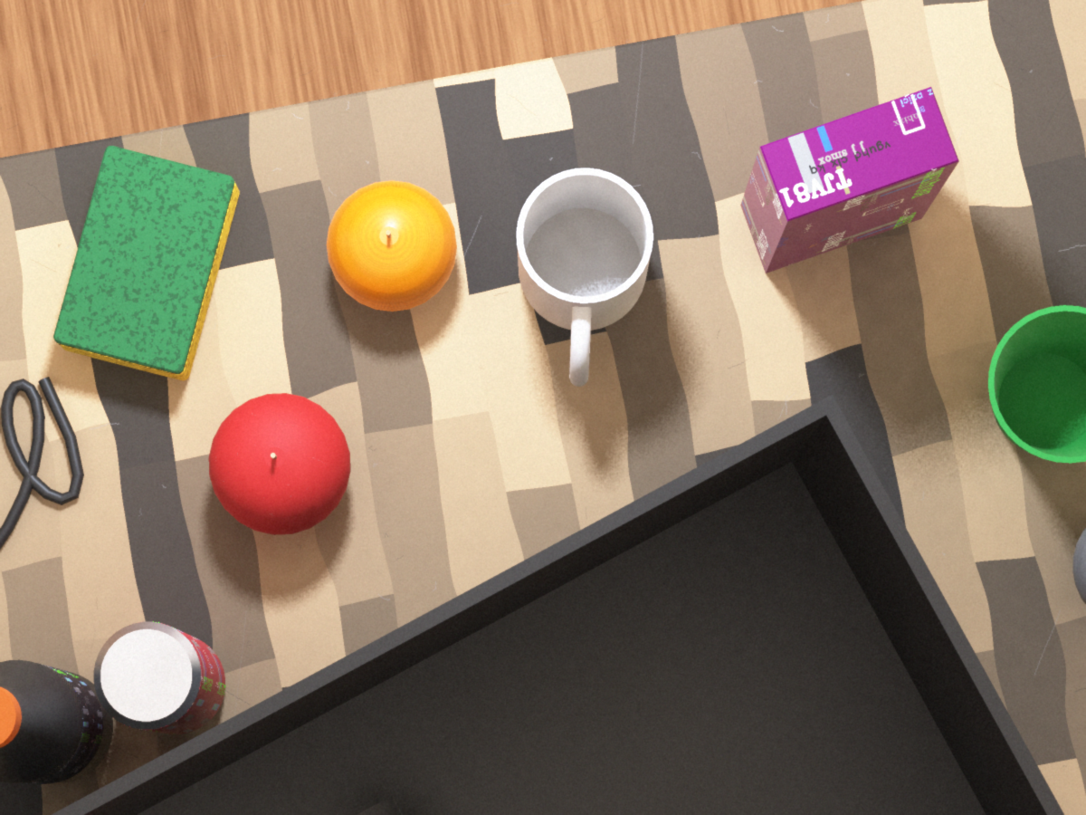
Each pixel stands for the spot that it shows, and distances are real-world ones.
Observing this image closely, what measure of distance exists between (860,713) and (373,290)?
1.118ft

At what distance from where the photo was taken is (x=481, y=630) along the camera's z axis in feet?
5.753

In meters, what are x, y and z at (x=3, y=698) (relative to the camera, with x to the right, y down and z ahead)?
(-0.249, 0.134, 1.522)

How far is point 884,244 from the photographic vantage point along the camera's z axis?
1.781m

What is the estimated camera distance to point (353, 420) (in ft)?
5.806

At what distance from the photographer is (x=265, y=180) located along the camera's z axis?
5.857 ft

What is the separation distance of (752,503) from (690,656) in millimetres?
88

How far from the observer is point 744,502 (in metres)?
1.762

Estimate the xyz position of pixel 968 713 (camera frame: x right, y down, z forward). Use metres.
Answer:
(0.207, 0.148, 1.605)

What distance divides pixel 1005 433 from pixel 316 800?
0.410m

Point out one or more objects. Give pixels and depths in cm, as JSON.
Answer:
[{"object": "box", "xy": [847, 179], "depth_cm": 161.9}]

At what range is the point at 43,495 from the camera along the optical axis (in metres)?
1.759

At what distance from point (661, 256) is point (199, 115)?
2.335ft

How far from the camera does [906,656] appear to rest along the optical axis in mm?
1723

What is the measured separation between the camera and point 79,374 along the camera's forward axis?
5.816 feet
